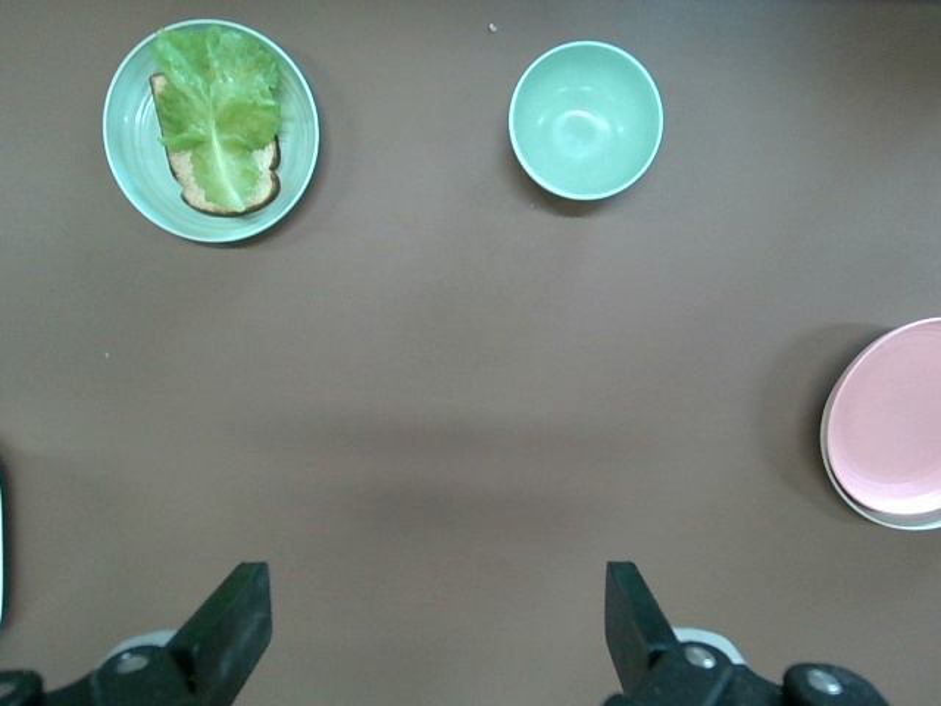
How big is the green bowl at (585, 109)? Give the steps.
Actual size: about 13.6 cm
Edges: (585, 41), (585, 199)
Apparent size = 199 - 41 = 158 px
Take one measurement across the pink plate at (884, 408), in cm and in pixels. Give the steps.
Actual size: about 17.1 cm
Edges: (881, 339), (881, 511)
Apparent size = 511 - 339 = 172 px
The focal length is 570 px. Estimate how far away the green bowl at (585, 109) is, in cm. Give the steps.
Distance from the camera = focal length * actual size / apparent size = 570 * 13.6 / 158 = 49.1 cm
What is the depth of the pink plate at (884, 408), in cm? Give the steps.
Distance from the camera = focal length * actual size / apparent size = 570 * 17.1 / 172 = 56.7 cm
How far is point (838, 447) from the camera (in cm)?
55.3
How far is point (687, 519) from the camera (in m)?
0.581
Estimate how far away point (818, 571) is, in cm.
58.5
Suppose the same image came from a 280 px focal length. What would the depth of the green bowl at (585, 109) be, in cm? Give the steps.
Distance from the camera = focal length * actual size / apparent size = 280 * 13.6 / 158 = 24.1 cm
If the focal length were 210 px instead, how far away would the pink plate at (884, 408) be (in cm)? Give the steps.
Distance from the camera = focal length * actual size / apparent size = 210 * 17.1 / 172 = 20.9 cm
